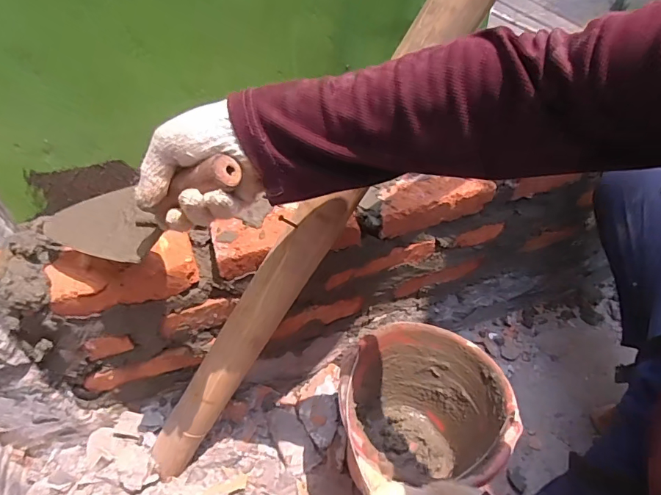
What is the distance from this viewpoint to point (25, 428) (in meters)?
0.622

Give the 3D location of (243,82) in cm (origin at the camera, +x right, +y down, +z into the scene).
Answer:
(-10.7, -20.5, 55.0)

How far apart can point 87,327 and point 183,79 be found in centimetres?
32.6

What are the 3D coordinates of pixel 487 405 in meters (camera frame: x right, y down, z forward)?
(0.221, 0.221, 0.602)

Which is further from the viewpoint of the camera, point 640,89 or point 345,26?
point 345,26

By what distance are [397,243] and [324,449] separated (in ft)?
1.108

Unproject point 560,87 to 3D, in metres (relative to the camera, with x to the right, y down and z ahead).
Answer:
(0.150, -0.105, 0.275)

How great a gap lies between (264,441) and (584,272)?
0.696 m

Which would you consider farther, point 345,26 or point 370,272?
point 370,272

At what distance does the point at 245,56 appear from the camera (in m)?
0.533

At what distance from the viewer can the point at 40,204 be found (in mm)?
573

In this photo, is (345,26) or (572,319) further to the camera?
(572,319)

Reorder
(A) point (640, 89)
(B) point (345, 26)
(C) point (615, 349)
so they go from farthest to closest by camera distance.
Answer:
(C) point (615, 349), (B) point (345, 26), (A) point (640, 89)

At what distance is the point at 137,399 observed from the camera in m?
0.681

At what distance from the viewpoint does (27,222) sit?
0.582 metres

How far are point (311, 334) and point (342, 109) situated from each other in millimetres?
461

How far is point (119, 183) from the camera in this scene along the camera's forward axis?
0.585m

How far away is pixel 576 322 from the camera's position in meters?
0.846

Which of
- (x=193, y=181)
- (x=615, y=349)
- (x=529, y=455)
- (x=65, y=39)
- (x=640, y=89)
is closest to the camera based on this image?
(x=640, y=89)

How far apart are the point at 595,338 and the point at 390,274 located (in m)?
0.455

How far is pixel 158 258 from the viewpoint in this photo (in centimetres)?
56.9

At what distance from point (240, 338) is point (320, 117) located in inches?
12.20

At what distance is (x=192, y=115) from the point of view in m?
0.361
